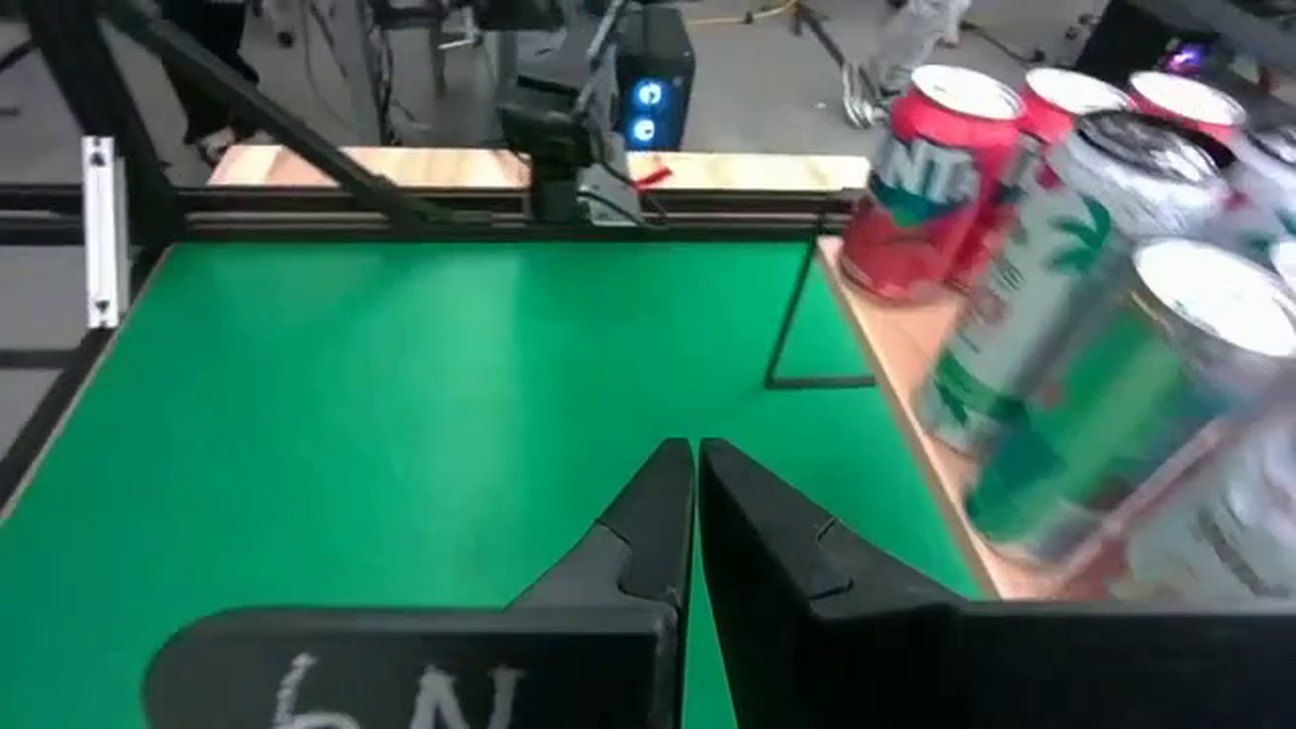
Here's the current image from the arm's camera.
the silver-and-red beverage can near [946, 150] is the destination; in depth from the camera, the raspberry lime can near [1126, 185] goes farther
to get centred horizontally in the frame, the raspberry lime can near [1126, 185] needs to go left.
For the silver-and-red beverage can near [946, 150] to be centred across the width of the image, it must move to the left.
